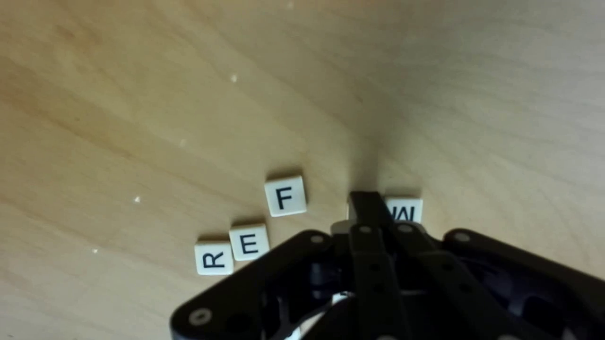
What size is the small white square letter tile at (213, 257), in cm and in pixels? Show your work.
Physical span ≈ 2.0 cm
Opposite edges: (195, 258), (232, 257)
Apparent span = √((232 − 195)² + (258 − 257)²) = 37 px
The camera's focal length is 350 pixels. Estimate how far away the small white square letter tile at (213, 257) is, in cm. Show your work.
Depth = focal length × physical span / apparent span = 350 × 2.0 / 37 = 18.9 cm
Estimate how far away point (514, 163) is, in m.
0.17
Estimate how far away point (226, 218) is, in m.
0.18
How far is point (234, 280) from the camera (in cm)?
9.9
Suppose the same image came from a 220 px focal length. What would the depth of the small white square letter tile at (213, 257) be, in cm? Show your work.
Depth = focal length × physical span / apparent span = 220 × 2.0 / 37 = 11.9 cm
